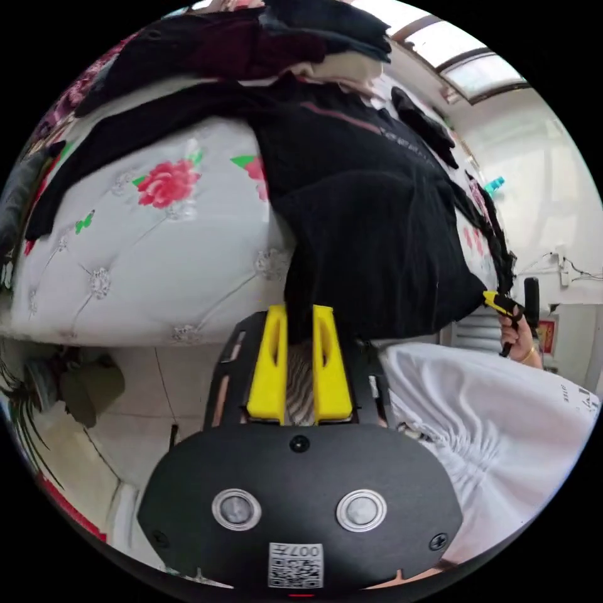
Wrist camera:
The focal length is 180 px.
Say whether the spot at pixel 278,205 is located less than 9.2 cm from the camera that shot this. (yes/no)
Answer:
No
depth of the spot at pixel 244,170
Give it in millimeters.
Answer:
Approx. 197 mm
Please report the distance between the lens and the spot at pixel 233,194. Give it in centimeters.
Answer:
Approx. 19.2 cm
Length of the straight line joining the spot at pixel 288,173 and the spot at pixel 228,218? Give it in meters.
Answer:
Approx. 0.099 m
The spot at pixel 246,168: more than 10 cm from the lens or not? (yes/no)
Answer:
Yes
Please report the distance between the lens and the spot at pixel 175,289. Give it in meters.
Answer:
Approx. 0.169 m
